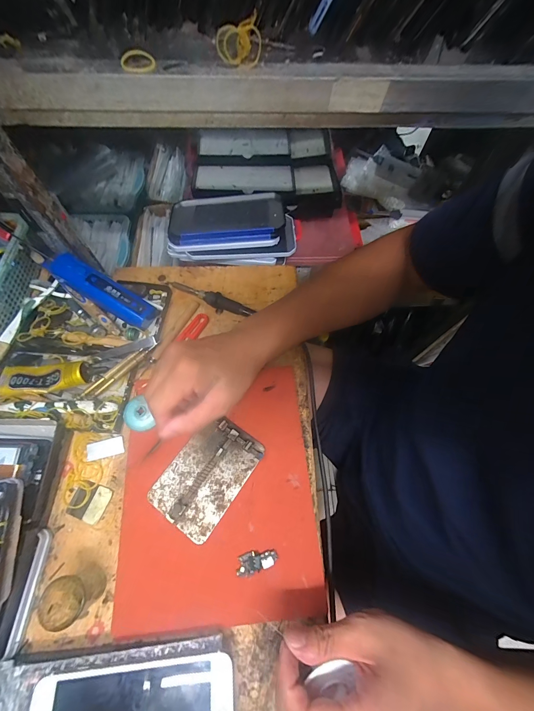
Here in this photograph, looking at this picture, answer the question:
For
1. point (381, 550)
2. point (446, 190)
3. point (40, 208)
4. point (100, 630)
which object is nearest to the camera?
point (100, 630)

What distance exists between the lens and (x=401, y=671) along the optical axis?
0.208m

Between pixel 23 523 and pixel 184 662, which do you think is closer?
pixel 184 662

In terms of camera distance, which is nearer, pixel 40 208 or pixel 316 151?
pixel 40 208

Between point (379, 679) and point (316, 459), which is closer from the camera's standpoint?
point (379, 679)

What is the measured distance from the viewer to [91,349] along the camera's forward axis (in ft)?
1.215

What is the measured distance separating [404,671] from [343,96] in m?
0.466

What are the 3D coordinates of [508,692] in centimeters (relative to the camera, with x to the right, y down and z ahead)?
(19.2, 26.9, 22.7)

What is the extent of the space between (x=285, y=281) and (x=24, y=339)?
0.359m

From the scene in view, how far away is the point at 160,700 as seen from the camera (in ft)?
0.751

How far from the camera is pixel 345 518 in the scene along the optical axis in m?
0.472

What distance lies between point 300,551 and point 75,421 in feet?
0.950

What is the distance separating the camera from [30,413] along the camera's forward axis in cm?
32.2

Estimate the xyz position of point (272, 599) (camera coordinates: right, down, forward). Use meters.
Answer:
(0.006, 0.237, 0.276)

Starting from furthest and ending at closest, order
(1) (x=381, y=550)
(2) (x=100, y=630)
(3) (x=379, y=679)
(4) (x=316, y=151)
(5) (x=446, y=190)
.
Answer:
(5) (x=446, y=190) > (4) (x=316, y=151) > (1) (x=381, y=550) > (2) (x=100, y=630) > (3) (x=379, y=679)

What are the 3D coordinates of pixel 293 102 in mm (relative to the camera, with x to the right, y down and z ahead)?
(24, -229, 258)

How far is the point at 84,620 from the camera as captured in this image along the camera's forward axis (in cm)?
27.3

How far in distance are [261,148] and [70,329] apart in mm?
446

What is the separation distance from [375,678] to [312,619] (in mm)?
85

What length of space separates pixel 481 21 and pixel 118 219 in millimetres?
639

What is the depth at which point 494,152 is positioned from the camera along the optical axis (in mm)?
514

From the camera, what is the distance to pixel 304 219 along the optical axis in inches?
20.75

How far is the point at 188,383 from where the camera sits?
252 millimetres
